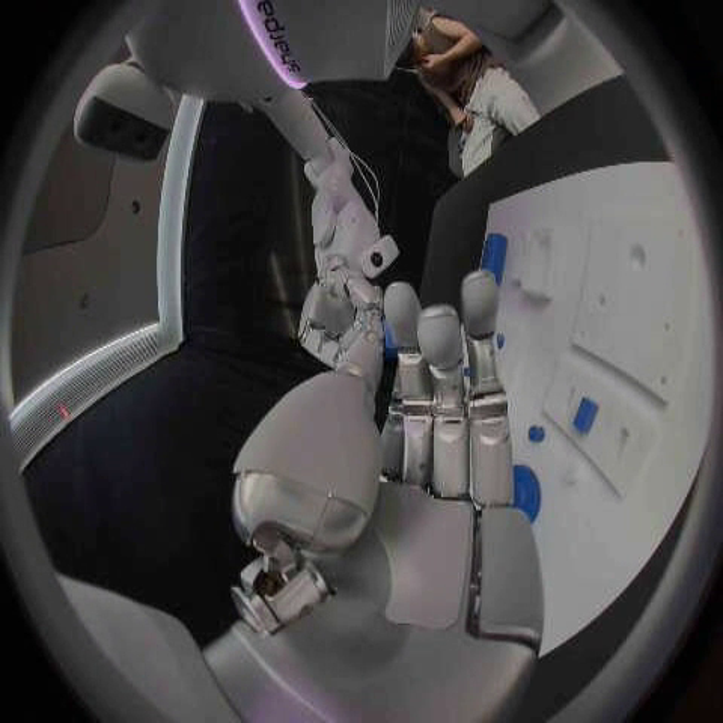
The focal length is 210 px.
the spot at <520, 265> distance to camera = 21.8 cm
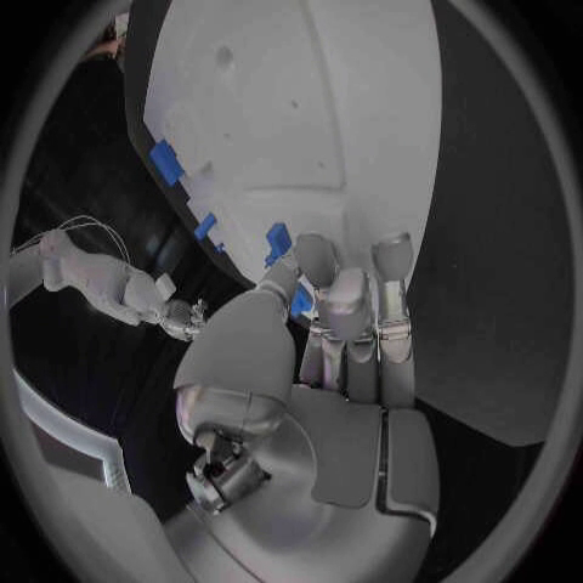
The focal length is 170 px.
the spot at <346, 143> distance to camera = 6.9 cm
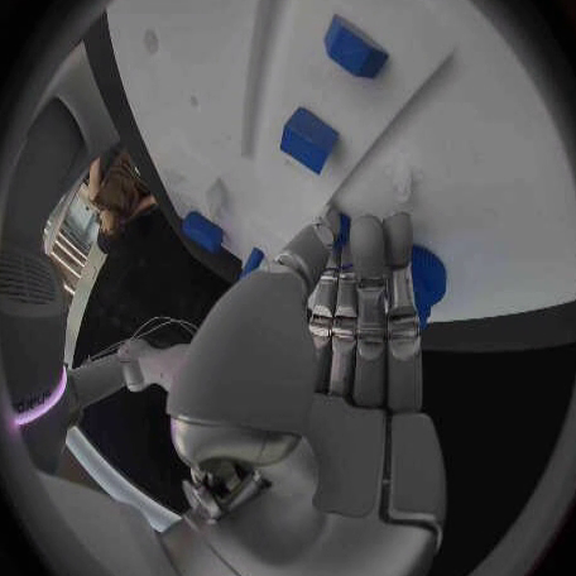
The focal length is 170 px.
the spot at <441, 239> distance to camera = 8.1 cm
